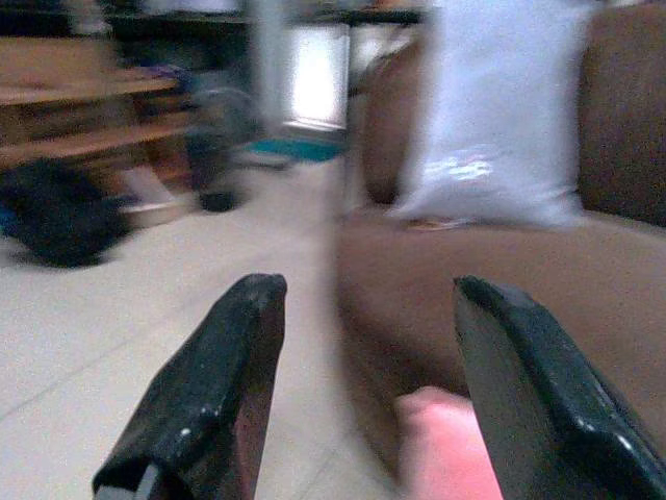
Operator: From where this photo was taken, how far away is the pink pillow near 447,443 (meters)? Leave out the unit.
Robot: 0.372
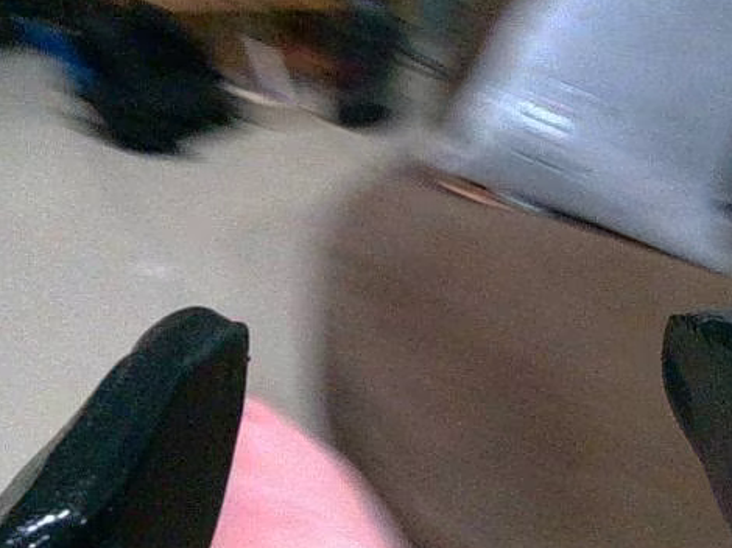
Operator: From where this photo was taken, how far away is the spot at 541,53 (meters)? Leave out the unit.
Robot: 0.554
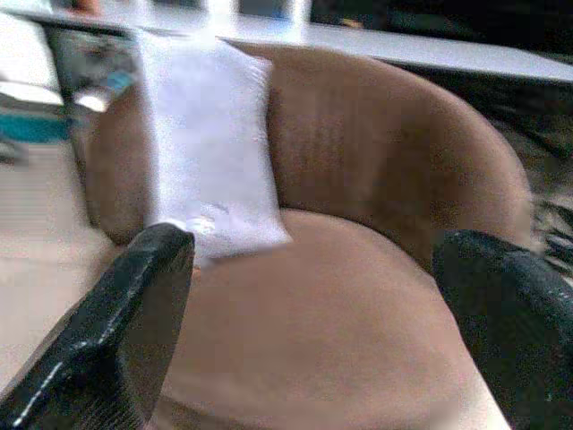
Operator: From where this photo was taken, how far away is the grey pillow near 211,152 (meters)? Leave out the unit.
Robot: 0.633
